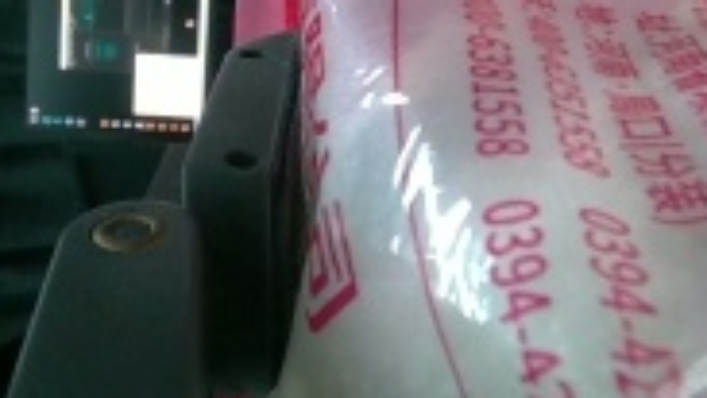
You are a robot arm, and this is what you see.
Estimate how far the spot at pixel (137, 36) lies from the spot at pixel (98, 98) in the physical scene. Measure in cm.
15.4 centimeters
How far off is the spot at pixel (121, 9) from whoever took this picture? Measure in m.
1.690 meters
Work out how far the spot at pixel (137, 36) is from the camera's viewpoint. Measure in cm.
170.4 centimeters
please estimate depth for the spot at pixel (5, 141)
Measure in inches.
78.2 inches
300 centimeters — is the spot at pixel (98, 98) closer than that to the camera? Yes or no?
yes
